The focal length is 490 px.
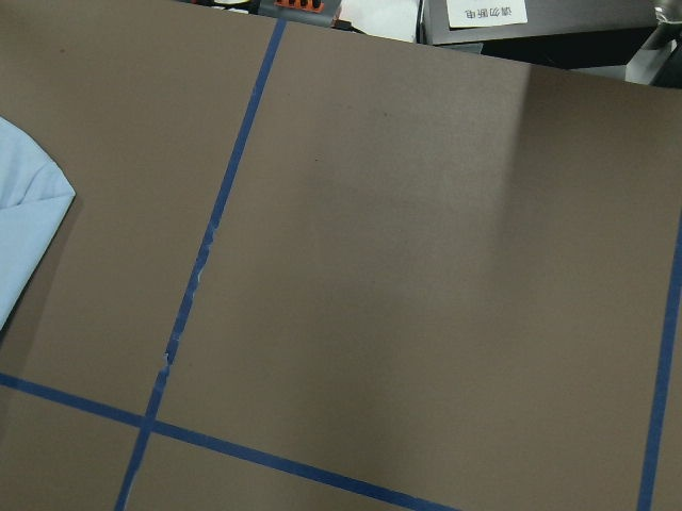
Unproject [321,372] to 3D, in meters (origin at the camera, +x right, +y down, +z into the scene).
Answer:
(-0.018, 0.101, 0.420)

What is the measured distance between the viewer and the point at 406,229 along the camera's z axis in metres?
0.440

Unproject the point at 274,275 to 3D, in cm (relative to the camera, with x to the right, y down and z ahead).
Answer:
(-6.1, 1.9, 44.1)

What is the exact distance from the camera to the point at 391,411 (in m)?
0.409

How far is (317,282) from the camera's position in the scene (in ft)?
1.432

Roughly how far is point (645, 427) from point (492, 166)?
24.8 centimetres

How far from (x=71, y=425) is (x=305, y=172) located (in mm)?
302

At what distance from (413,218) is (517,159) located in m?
0.109

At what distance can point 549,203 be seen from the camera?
17.12 inches

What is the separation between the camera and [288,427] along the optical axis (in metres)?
0.412

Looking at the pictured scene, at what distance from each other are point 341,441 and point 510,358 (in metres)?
0.157

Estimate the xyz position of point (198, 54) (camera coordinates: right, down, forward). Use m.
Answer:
(-0.144, -0.200, 0.494)

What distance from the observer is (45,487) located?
41.7 centimetres

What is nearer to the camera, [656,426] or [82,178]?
[656,426]

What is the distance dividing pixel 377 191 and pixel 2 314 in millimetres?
360

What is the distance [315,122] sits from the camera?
46.9 centimetres

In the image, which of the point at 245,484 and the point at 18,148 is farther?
the point at 18,148

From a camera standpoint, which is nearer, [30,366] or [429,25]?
[30,366]

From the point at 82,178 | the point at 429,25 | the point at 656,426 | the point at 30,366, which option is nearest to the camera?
the point at 656,426

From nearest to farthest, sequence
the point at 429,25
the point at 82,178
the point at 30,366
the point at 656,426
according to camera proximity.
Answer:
the point at 656,426, the point at 30,366, the point at 82,178, the point at 429,25

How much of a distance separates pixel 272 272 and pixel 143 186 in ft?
0.500

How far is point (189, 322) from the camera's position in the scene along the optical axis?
43.8cm

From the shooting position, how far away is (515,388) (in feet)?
1.329
